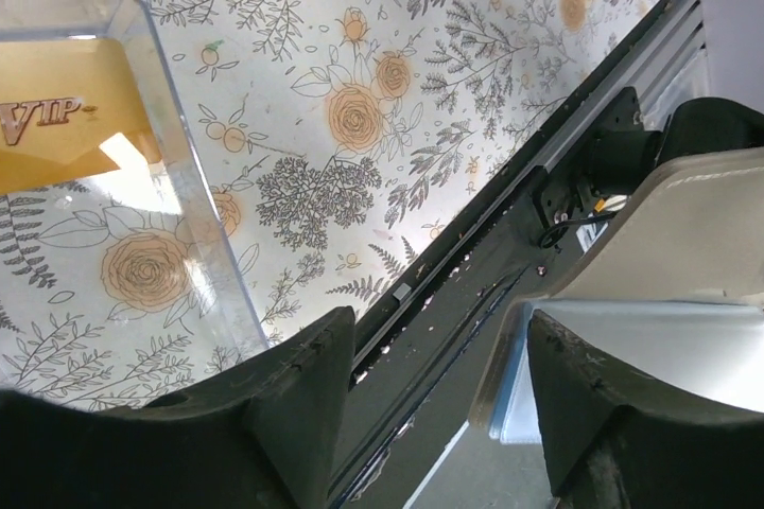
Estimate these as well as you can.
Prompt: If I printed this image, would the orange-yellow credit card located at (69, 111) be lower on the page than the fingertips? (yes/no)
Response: no

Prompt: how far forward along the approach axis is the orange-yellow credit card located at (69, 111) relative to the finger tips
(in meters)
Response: 0.089 meters

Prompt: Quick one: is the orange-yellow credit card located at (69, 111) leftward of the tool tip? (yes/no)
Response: yes

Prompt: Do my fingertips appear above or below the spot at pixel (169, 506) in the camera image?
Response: above

